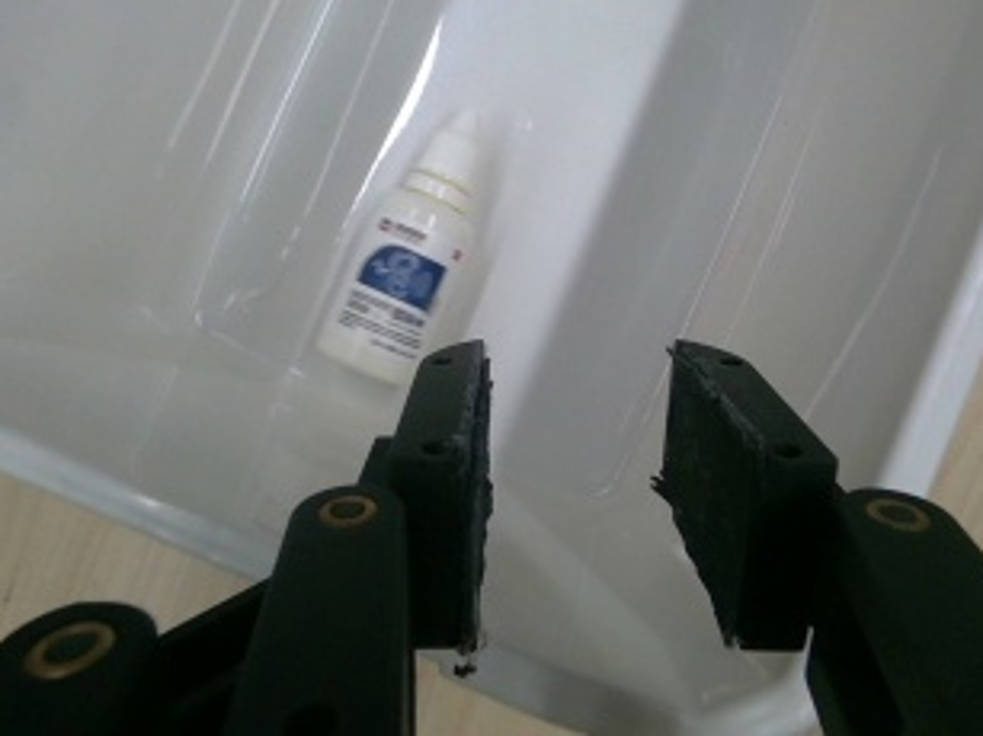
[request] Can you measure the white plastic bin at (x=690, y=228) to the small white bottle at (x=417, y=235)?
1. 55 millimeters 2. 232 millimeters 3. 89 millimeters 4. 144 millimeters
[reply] 3. 89 millimeters
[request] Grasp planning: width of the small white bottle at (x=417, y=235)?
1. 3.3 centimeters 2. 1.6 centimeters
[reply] 1. 3.3 centimeters
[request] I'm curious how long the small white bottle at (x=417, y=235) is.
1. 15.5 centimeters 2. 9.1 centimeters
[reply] 2. 9.1 centimeters
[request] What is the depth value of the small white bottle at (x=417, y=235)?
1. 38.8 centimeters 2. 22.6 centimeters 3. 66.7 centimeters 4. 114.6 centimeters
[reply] 2. 22.6 centimeters
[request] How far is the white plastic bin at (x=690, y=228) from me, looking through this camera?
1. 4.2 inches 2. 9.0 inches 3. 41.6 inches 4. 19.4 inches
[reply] 2. 9.0 inches
